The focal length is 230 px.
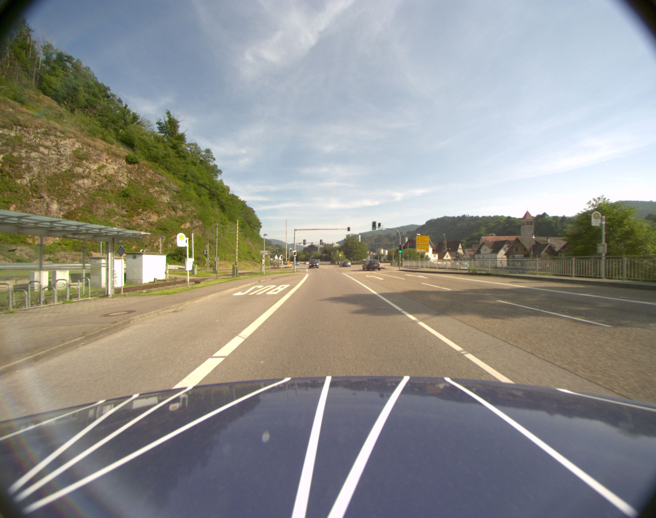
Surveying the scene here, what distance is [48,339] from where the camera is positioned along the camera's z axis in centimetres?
511

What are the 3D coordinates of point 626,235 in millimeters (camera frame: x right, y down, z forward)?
(19550, -1714, 15137)

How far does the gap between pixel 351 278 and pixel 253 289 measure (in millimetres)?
8007

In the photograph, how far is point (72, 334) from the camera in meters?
5.39

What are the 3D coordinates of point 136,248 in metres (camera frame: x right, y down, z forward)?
(-34.71, -2.36, 41.42)

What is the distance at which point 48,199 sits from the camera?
34.5m

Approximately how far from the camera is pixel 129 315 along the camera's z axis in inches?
287

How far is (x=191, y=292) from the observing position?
1261cm

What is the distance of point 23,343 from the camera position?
488 centimetres

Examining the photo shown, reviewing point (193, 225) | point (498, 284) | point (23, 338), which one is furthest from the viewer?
point (193, 225)

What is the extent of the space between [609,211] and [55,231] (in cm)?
2994

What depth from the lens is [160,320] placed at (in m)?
7.11

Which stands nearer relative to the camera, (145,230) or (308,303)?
(308,303)

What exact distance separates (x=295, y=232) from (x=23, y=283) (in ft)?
76.8

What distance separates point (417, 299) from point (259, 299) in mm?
6778

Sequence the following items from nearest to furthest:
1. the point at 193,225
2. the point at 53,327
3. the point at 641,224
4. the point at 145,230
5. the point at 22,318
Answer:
the point at 53,327 < the point at 22,318 < the point at 641,224 < the point at 145,230 < the point at 193,225

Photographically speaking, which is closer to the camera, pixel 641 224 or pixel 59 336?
pixel 59 336

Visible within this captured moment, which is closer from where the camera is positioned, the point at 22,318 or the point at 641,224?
the point at 22,318

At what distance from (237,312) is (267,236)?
1773cm

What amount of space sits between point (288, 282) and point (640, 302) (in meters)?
16.7

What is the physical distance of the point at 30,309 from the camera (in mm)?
8141

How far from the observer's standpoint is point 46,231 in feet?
25.5

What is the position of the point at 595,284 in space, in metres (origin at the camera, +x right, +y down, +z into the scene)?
(12.49, 1.07, 10.81)
